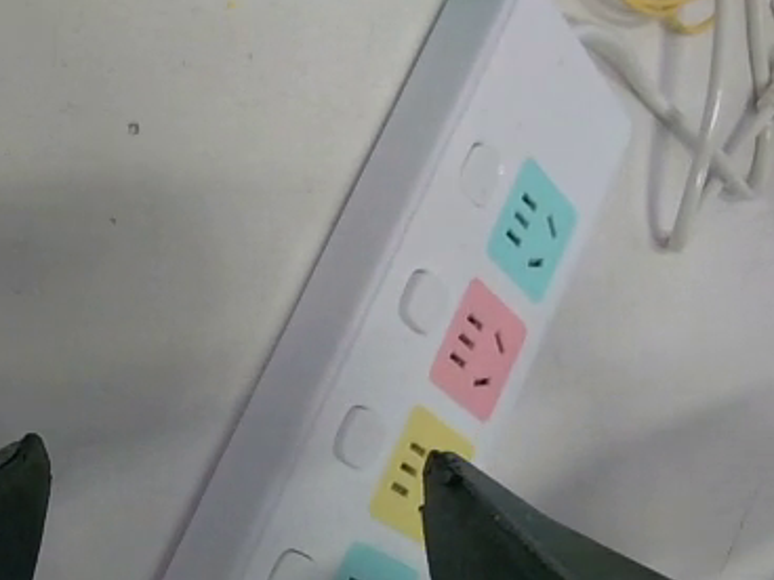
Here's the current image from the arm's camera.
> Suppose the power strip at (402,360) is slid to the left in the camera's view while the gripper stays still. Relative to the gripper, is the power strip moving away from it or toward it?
Toward it
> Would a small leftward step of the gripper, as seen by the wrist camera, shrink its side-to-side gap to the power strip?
No
